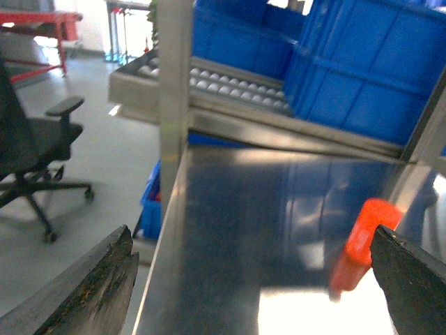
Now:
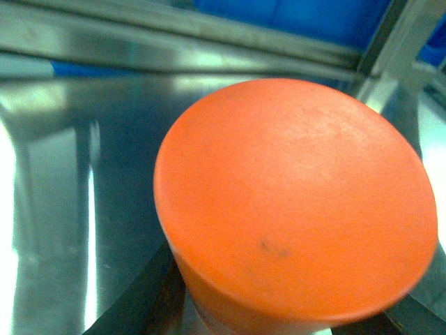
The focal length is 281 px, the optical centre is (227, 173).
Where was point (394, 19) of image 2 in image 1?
[423, 129]
